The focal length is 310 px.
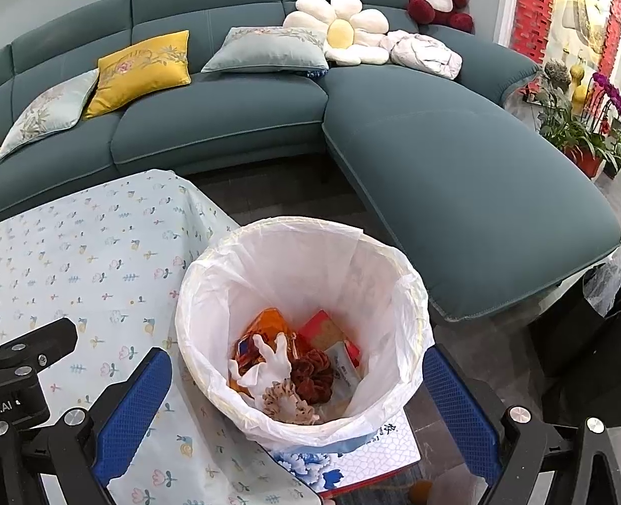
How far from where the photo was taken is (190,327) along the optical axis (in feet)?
0.88

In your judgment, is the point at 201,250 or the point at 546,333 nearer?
the point at 201,250

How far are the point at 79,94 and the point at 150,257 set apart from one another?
3.355 ft

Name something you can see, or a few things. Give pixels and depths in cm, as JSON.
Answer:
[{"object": "white plastic bag", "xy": [311, 268], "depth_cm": 41.7}, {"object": "big teal sofa", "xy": [447, 162], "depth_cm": 59.6}, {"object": "flower cushion", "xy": [339, 34], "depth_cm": 115.2}, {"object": "trash bin", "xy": [402, 278], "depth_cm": 31.8}]

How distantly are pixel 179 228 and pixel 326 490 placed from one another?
1.451 ft

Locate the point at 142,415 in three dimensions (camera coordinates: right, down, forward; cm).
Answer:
(-5.6, 5.4, 8.2)

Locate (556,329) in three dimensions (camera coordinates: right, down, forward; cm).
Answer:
(69.4, 20.4, 65.2)

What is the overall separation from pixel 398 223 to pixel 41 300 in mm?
622

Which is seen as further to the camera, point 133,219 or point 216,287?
point 133,219

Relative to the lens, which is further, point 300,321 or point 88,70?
point 88,70

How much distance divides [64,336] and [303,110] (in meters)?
0.92

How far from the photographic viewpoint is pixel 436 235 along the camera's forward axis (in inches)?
20.29

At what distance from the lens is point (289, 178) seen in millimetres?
1225

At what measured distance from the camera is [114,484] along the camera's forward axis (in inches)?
7.04

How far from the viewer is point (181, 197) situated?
45.4cm

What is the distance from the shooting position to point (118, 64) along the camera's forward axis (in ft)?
2.87

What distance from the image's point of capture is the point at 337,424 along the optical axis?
216mm

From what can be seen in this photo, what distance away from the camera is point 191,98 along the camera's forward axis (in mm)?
846
